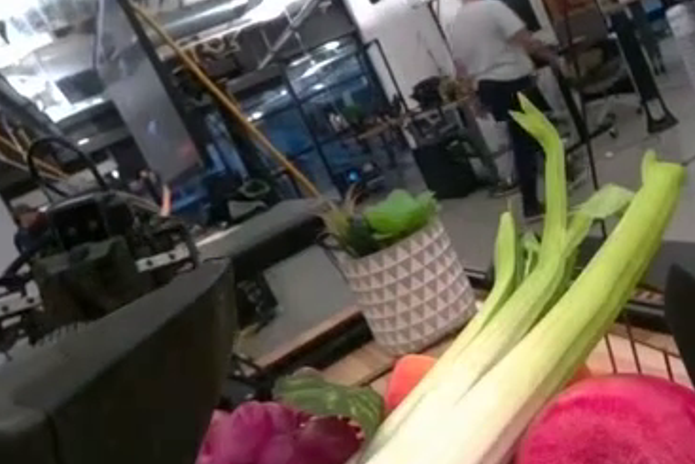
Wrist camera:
true width of the basket ... 123 millimeters
